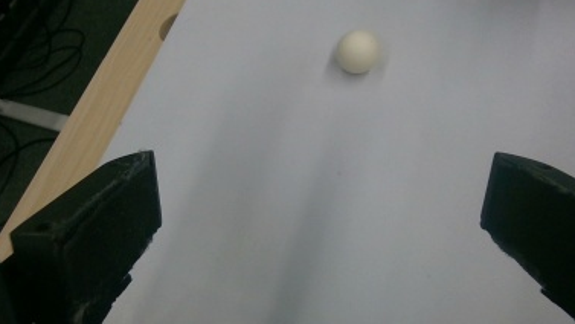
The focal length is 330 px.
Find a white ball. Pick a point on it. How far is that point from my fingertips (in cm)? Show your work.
Where the fingertips would meet: pixel (319, 162), depth ≈ 11.4 cm
White ball: pixel (357, 49), depth ≈ 29.9 cm
Forward = object depth - fingertip depth = 29.9 - 11.4 = 18.5 cm
Right of the fingertips ≈ 5.0 cm
Down from the fingertips ≈ -9.0 cm
Distance = sqrt(forward^2 + right^2 + down^2) = sqrt(18.5^2 + 5.0^2 + (-9.0)^2) = 21.2 cm
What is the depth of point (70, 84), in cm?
138.3
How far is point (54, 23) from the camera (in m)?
1.566
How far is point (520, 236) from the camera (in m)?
0.063
